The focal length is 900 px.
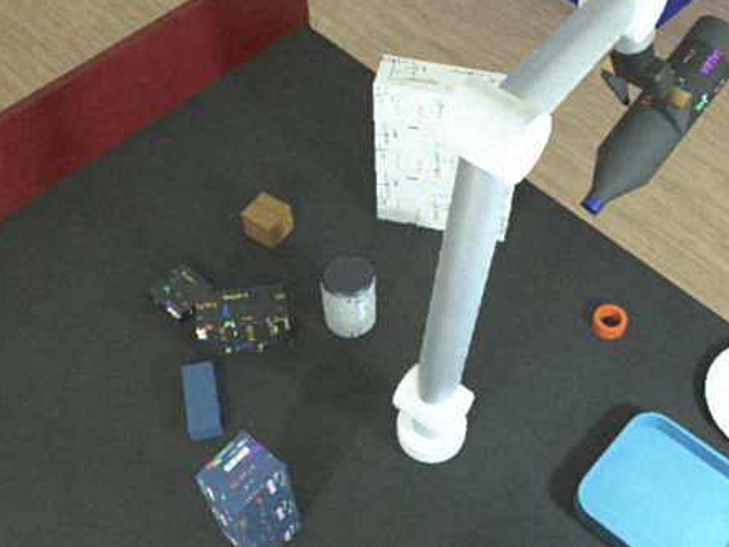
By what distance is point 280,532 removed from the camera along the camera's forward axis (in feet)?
3.628

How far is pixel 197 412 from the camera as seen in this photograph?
1.227m

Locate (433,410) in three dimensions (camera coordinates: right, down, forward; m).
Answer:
(0.086, 0.170, 1.105)

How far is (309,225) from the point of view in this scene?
1440mm

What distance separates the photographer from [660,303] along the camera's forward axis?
1334 mm

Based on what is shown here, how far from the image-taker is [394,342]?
1.310 m

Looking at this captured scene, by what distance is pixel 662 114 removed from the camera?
1243 millimetres

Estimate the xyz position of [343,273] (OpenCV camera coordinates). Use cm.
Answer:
(-2.9, 0.1, 124.9)

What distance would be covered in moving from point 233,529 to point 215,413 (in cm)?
20.4

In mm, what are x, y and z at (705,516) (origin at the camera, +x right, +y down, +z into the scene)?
(445, 317, 1136)

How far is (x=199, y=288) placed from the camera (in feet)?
4.428

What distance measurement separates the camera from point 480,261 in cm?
91.7

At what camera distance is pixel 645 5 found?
39.53 inches
